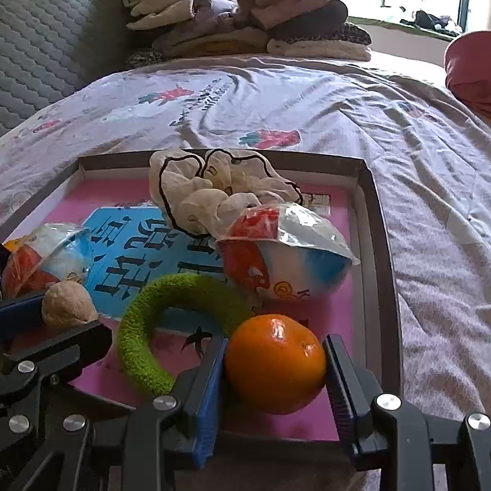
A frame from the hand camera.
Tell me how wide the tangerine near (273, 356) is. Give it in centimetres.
3.7 cm
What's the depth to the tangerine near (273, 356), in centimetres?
9.9 cm
